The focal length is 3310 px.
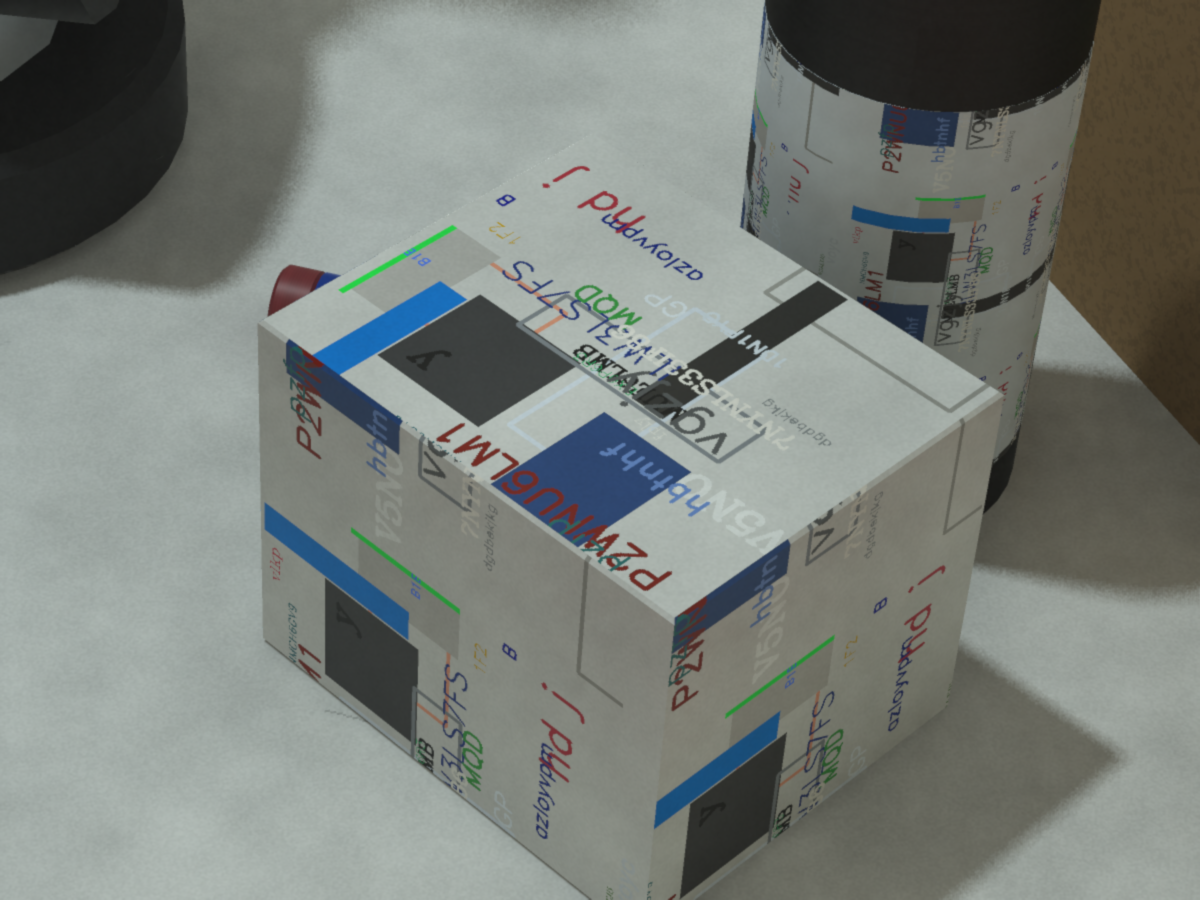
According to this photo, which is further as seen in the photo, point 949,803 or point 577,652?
point 949,803

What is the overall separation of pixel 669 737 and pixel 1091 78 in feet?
0.760

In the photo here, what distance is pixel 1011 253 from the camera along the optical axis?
686mm

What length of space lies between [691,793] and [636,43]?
298 mm

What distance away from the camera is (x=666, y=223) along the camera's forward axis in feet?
2.200

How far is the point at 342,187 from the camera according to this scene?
817mm

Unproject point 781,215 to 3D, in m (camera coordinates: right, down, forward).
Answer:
(0.038, -0.049, 0.689)

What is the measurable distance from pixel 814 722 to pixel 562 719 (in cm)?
5.4

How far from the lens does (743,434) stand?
0.624m

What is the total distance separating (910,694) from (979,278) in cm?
8.7

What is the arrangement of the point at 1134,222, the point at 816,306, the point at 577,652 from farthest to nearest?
the point at 1134,222 > the point at 816,306 > the point at 577,652

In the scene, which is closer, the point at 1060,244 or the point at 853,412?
the point at 853,412

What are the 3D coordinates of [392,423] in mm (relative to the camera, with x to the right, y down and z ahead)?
(-39, -5, 623)

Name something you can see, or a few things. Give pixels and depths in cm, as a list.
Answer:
- box (618, 519): 60.5 cm

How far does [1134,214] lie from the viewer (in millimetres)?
763

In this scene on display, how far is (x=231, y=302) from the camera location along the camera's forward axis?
78.2 centimetres

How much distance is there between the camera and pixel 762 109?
2.247ft

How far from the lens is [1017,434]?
29.10 inches
